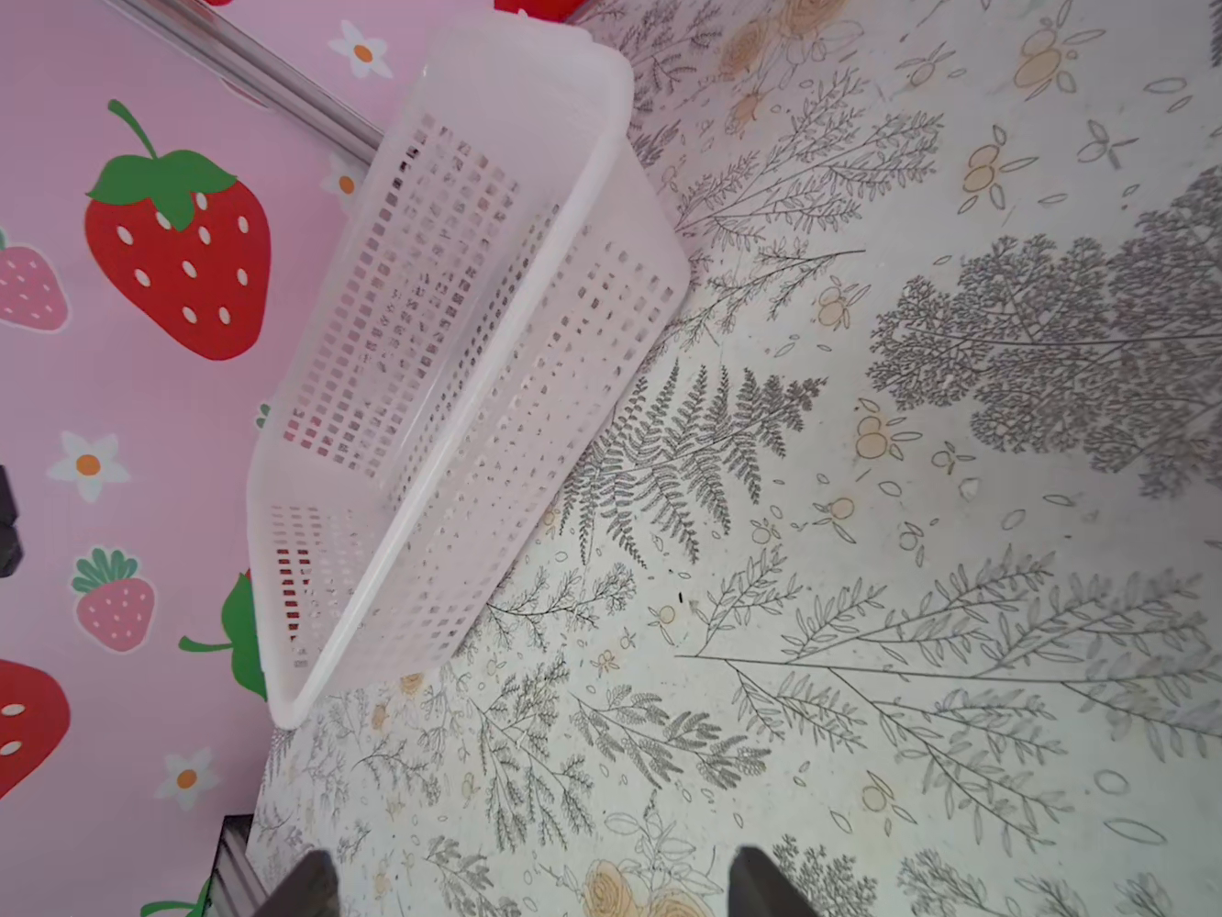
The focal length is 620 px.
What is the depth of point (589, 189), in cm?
23.0
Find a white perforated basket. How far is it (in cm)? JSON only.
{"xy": [369, 577], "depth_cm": 29.9}
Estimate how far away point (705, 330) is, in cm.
30.8
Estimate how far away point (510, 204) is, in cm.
45.0
